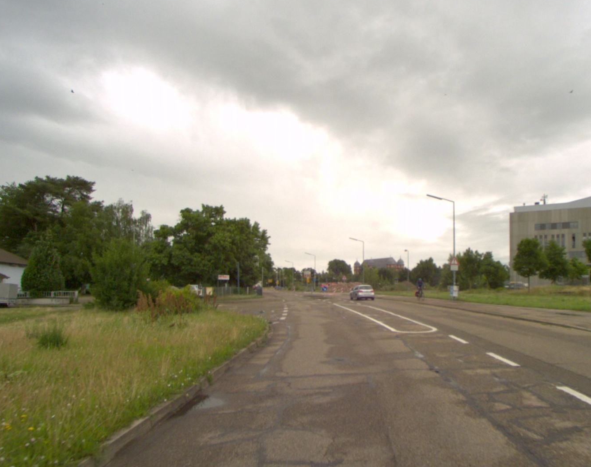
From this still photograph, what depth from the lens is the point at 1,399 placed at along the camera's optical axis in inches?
192

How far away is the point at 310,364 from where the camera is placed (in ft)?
26.9

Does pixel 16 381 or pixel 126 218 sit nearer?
pixel 16 381

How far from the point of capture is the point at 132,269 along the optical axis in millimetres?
21017

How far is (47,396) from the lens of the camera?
5249mm

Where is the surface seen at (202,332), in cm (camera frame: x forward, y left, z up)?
(1142, 251, -281)

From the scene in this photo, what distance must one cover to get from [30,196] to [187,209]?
137ft

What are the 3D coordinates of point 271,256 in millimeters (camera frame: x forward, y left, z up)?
(79198, 4073, -4718)

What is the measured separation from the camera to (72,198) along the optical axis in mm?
73549

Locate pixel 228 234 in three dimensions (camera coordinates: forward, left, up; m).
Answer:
(41.63, 6.32, -0.32)

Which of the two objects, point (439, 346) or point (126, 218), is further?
point (126, 218)

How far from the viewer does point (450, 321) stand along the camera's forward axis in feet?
55.2

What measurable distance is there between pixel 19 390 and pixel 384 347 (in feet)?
25.1

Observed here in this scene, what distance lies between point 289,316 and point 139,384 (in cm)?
1542

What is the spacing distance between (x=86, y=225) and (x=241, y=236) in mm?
30605

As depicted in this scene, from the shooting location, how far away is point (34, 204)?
74.1 m

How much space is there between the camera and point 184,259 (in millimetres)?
39130

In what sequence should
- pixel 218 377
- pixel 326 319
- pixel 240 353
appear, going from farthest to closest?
pixel 326 319, pixel 240 353, pixel 218 377

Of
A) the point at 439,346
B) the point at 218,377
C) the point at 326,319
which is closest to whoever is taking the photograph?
the point at 218,377

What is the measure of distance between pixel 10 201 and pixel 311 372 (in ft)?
286

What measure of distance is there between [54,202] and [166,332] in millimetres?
78255

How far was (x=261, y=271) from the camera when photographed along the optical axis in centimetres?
5881

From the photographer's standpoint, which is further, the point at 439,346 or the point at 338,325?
the point at 338,325
